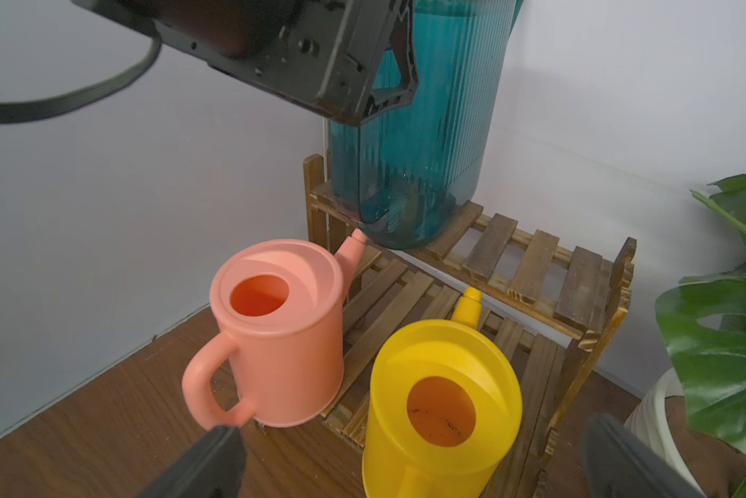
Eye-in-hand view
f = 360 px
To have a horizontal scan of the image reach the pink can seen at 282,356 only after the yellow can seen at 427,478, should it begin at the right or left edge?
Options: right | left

right

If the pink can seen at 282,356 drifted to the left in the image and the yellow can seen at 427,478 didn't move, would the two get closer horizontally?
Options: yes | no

no

